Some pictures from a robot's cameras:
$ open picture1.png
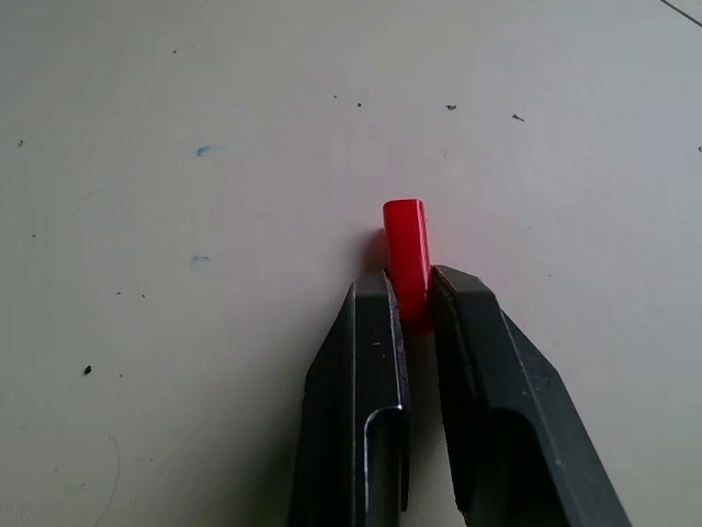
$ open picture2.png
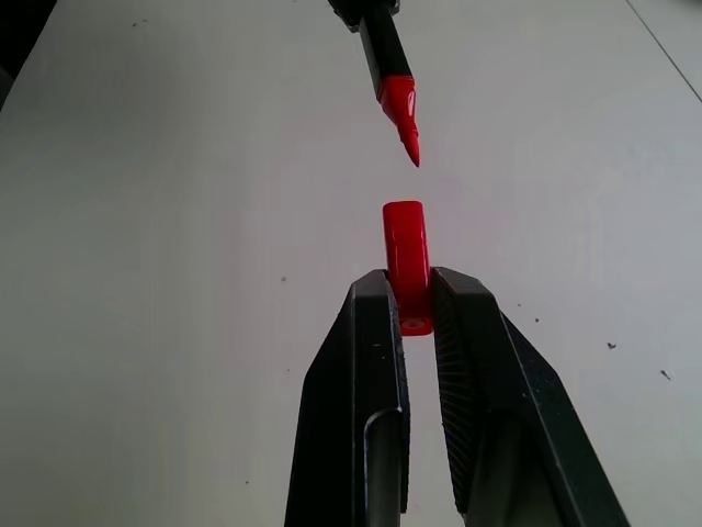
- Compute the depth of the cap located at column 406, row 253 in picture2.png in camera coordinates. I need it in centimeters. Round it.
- 10 cm.
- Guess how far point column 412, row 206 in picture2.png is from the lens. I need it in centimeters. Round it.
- 10 cm.
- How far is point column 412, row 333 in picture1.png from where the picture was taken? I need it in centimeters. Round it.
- 10 cm.
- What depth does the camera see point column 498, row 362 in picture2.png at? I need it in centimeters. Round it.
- 6 cm.
